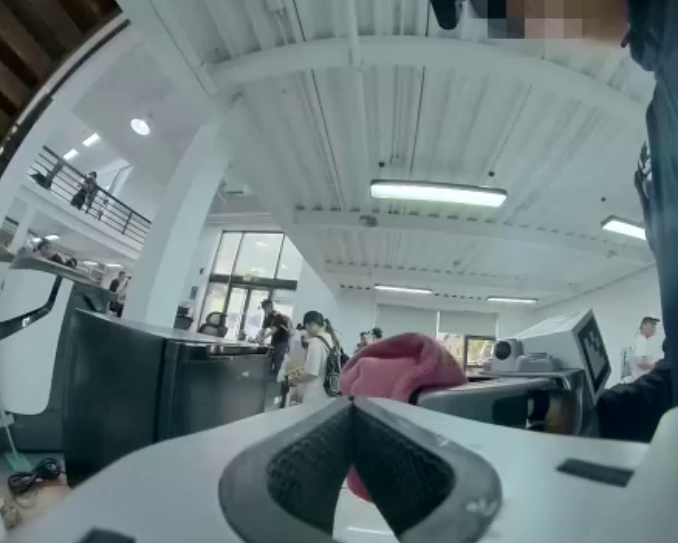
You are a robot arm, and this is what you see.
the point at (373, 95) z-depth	145.8 cm
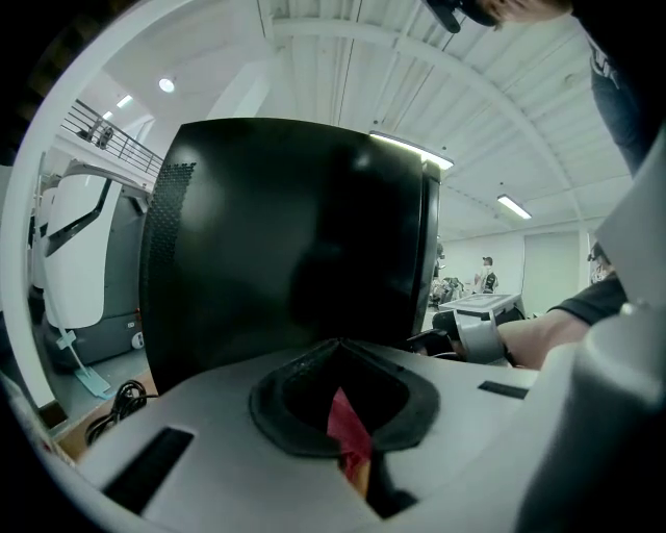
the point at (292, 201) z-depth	16.2 cm
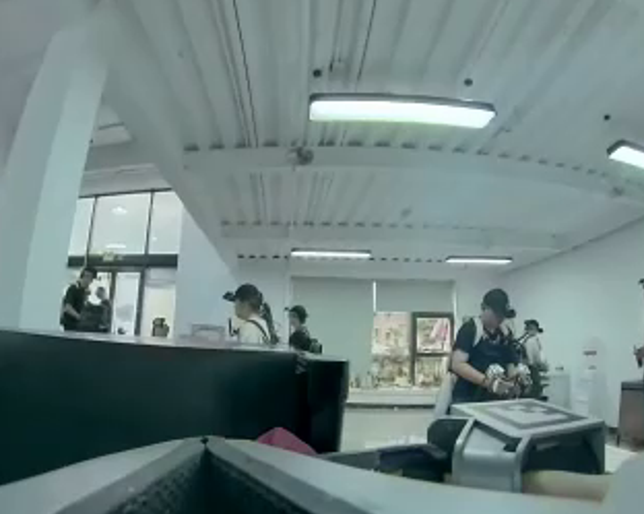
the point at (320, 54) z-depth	186.3 cm
